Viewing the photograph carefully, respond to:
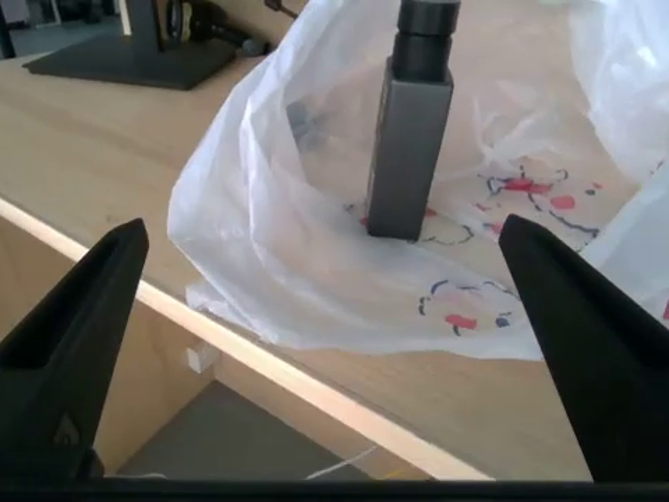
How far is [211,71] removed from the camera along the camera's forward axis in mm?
553

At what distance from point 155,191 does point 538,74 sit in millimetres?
291

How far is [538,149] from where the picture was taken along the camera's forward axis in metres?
0.38

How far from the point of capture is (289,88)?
0.21 metres

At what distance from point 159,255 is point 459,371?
17.1 centimetres

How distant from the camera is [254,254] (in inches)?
7.32

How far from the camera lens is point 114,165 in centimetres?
34.9

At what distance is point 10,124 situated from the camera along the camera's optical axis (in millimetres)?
407

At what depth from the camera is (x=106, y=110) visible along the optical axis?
447 mm

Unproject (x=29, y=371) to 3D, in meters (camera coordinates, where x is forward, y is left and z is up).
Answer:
(0.069, 0.048, -0.019)

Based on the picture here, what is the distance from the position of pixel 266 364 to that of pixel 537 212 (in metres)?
0.21

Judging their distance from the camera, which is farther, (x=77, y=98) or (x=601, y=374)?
(x=77, y=98)

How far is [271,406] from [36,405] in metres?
1.19

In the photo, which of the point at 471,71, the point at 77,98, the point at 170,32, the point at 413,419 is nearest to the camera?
the point at 413,419

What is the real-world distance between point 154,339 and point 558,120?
900mm

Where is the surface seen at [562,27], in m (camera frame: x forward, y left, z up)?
(0.321, -0.152, 0.151)

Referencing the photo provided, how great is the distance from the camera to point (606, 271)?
7.01 inches

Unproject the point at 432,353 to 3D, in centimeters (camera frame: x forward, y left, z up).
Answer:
(21.2, -4.4, -4.7)

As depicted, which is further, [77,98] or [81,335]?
[77,98]

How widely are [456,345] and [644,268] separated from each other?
0.250 ft

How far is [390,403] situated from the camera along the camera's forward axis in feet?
0.62

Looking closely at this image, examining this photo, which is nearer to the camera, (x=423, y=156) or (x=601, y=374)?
(x=601, y=374)

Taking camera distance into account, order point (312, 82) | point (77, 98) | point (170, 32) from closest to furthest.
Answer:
1. point (312, 82)
2. point (77, 98)
3. point (170, 32)
